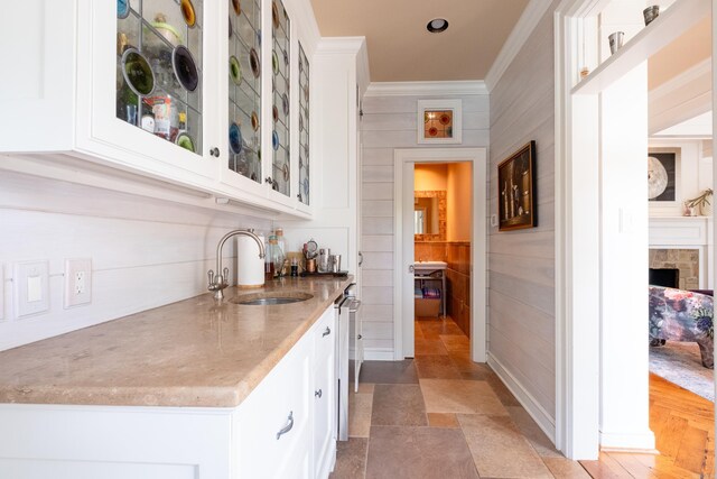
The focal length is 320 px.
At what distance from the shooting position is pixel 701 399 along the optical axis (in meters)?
2.28

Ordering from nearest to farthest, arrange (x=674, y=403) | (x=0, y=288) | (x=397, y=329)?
(x=0, y=288), (x=674, y=403), (x=397, y=329)

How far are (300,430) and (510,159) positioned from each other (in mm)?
2379

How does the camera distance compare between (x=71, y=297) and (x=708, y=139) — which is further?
(x=708, y=139)

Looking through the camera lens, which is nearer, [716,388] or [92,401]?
[92,401]

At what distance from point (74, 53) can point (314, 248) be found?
189 cm

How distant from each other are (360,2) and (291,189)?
4.32 feet

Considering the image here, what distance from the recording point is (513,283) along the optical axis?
2.51m

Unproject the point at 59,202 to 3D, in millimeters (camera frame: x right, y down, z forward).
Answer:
(-783, -97, 852)

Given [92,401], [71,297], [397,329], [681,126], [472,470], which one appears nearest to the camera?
[92,401]

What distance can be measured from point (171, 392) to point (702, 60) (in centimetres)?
436

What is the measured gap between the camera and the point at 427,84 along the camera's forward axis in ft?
10.4

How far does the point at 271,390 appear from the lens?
74 cm

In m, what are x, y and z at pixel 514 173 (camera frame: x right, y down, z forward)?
(1.18, -0.50, 2.44)

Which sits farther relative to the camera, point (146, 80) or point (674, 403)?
point (674, 403)

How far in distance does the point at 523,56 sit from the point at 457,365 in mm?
2618

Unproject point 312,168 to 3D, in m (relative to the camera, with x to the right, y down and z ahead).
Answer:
(-0.35, -0.52, 2.41)

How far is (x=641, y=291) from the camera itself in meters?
1.70

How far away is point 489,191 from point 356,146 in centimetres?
141

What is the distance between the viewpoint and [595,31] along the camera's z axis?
1.72 m

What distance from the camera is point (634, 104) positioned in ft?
5.57

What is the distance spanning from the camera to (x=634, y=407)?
1.75 m

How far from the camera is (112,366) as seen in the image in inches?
24.5
